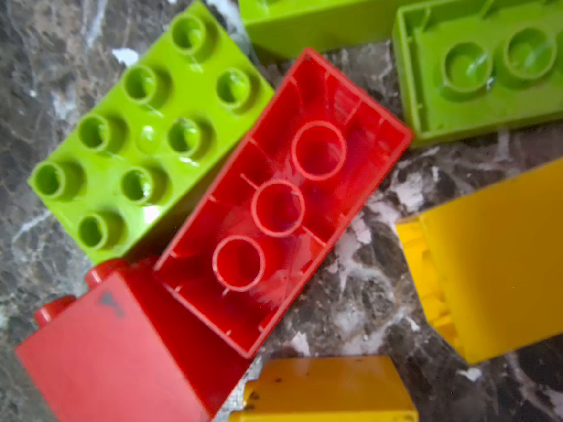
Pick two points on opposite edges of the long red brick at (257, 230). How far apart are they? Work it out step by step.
Real size ≈ 6.3 cm
Edge pixels: (196, 314), (361, 90)
Size in the image = √((361 − 196)² + (314 − 90)²) = 278 px
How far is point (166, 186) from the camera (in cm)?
8.2
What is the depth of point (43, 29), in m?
0.103
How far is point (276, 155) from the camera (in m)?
0.090
